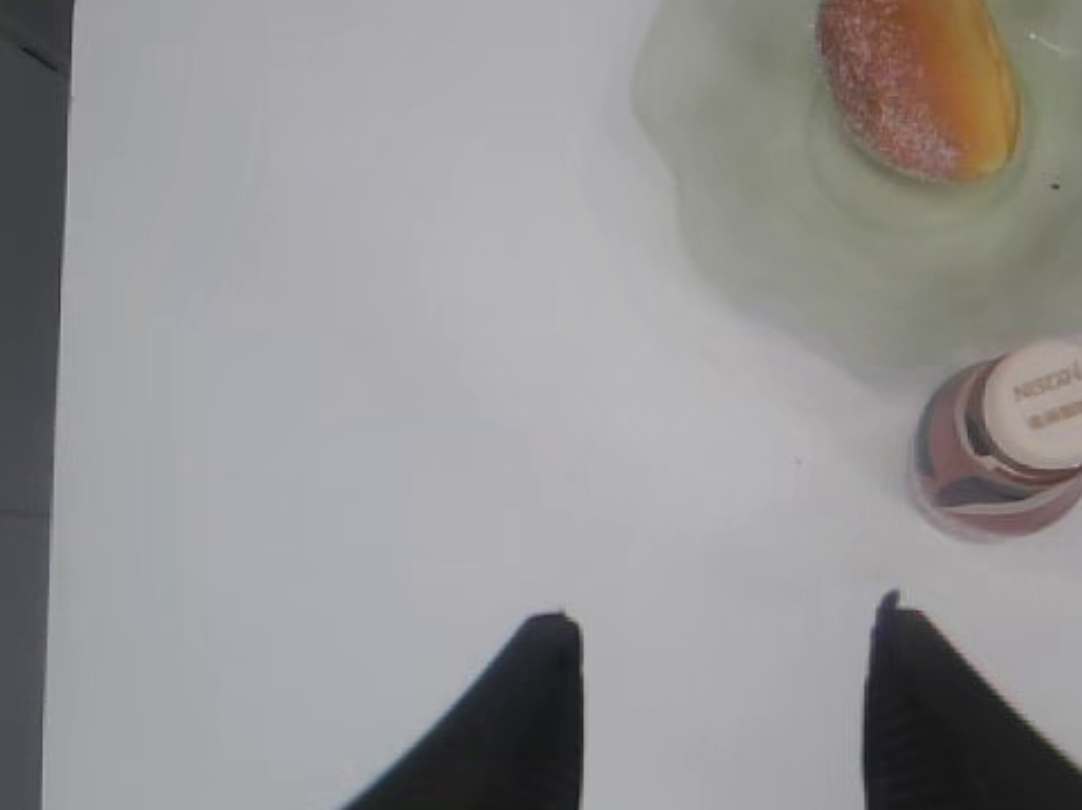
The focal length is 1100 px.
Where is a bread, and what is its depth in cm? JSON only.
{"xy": [912, 54], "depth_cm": 39.9}
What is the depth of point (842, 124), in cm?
44.3
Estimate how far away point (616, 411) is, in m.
0.456
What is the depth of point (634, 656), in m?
0.439
